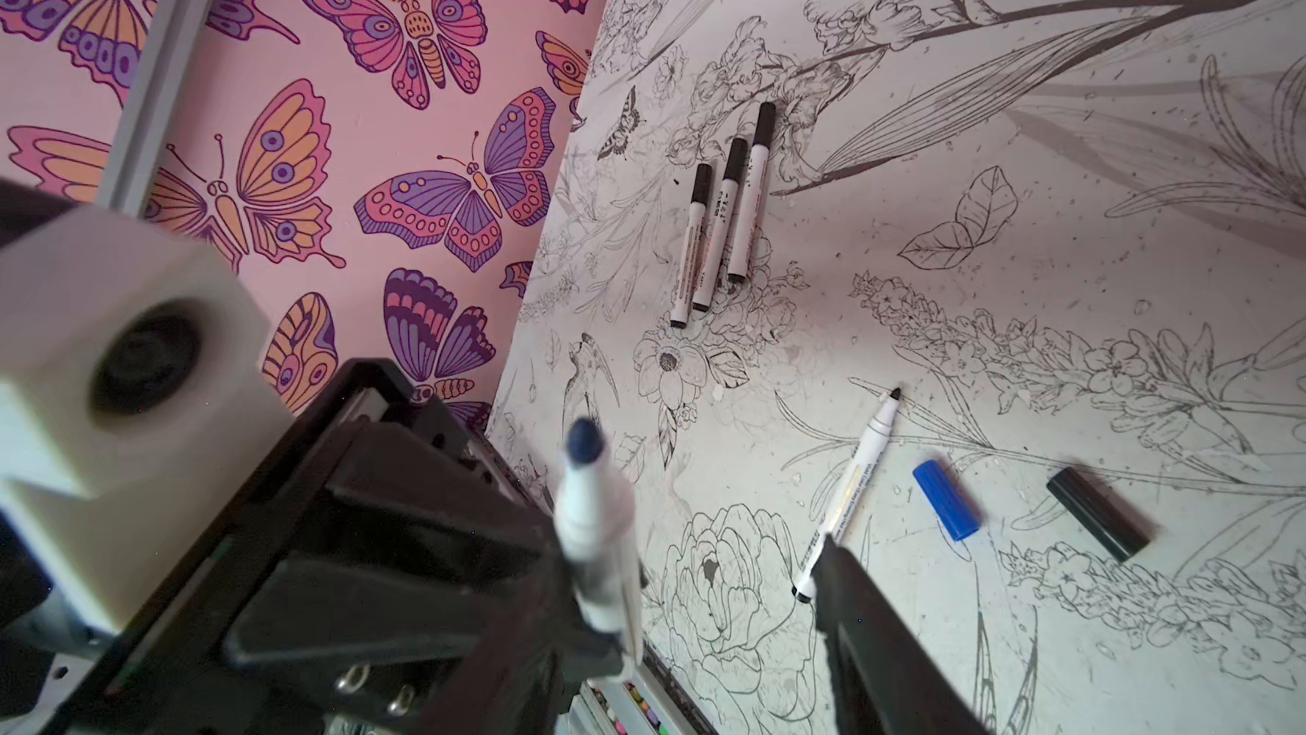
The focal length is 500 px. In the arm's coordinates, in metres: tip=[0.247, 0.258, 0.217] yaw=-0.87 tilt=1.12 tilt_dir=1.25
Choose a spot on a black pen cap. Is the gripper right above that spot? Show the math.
Black pen cap: pixel (1103, 520)
Going straight down, the gripper lands at: (1016, 544)
Offset right in the picture: about 0.037 m
Offset up in the picture: about 0.010 m
Picture right, in the arm's axes = (cos(yaw), sin(yaw)) = (cos(-0.87), sin(-0.87)) = (0.645, -0.764)
Picture up, in the arm's axes = (-sin(yaw), cos(yaw)) = (0.764, 0.645)
Move = offset right * picture right + offset up * picture up = 0.037 * (0.645, -0.764) + 0.010 * (0.764, 0.645) = (0.032, -0.022) m
Goal = tip + move = (0.247, 0.258) + (0.032, -0.022) = (0.279, 0.236) m
Length of the move = sqrt(0.032^2 + (-0.022)^2) = 0.039 m
Lined up (within 0.02 m)? 0.039 >= 0.02, so no
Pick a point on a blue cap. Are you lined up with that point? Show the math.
Blue cap: pixel (951, 507)
Going straight down, the gripper lands at: (1016, 544)
Offset right in the picture: about -0.020 m
Offset up in the picture: about 0.015 m
Picture right, in the arm's axes = (cos(yaw), sin(yaw)) = (cos(-0.87), sin(-0.87)) = (0.645, -0.764)
Picture up, in the arm's axes = (-sin(yaw), cos(yaw)) = (0.764, 0.645)
Move = offset right * picture right + offset up * picture up = -0.020 * (0.645, -0.764) + 0.015 * (0.764, 0.645) = (-0.001, 0.025) m
Goal = tip + move = (0.247, 0.258) + (-0.001, 0.025) = (0.246, 0.283) m
Length of the move = sqrt((-0.001)^2 + 0.025^2) = 0.025 m
Lined up (within 0.02 m)? 0.025 >= 0.02, so no
